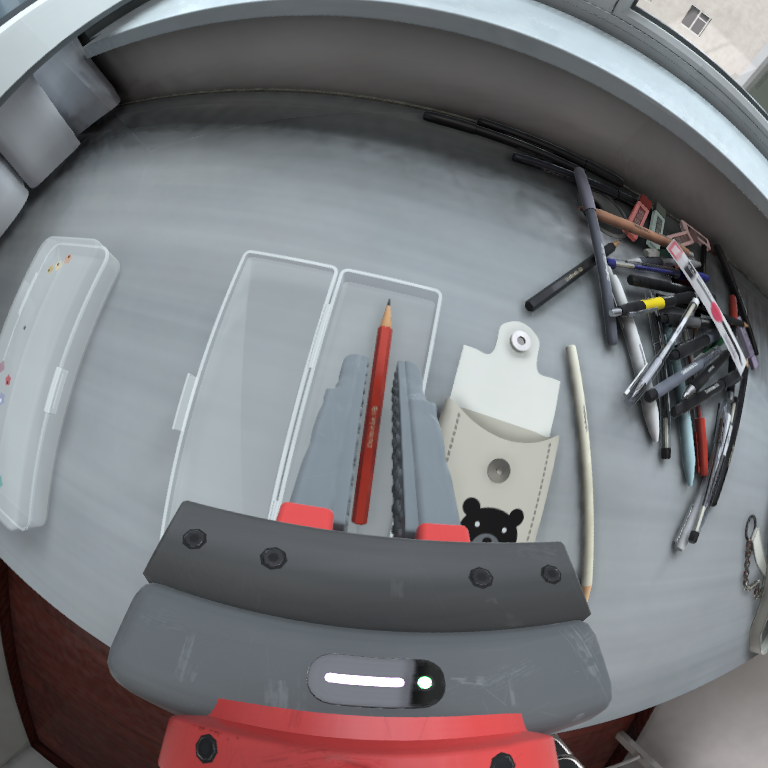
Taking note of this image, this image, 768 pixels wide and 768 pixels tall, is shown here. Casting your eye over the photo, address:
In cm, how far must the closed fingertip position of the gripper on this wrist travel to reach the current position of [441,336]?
5.1

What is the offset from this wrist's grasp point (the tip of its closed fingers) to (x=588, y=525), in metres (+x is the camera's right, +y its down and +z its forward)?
(0.126, 0.091, 0.005)

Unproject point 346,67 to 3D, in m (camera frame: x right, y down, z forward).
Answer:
(-0.034, -0.284, 0.217)

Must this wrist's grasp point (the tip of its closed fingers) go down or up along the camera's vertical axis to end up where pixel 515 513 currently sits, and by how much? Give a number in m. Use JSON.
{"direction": "down", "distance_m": 0.073}

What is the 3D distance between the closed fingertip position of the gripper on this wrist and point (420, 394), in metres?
0.037

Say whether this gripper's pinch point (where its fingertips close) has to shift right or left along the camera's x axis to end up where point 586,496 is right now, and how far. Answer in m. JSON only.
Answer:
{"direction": "right", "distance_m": 0.124}

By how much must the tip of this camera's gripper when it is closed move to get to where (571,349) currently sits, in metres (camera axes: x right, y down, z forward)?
(0.121, -0.017, 0.029)

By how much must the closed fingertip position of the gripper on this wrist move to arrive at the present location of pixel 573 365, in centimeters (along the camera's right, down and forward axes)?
(12.1, -0.7, 2.7)

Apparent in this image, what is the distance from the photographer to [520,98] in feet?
0.692

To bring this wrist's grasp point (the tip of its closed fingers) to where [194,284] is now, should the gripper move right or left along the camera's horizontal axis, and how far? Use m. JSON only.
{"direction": "left", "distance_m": 0.121}

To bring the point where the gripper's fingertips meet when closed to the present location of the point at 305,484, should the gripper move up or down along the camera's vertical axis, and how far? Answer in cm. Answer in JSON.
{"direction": "down", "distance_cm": 3.0}

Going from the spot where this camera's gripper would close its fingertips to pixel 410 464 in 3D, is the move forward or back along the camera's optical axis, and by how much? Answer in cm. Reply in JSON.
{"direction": "back", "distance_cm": 7.1}

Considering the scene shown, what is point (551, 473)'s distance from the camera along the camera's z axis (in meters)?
0.174

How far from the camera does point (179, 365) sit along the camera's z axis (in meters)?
0.182

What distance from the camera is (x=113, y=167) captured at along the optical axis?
21.6 centimetres

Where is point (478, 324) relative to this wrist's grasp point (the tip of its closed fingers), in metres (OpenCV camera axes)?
(0.059, -0.031, 0.034)

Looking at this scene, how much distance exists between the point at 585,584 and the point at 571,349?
0.493ft

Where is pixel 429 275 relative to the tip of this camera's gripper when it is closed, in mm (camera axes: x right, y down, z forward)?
(30, -62, 38)
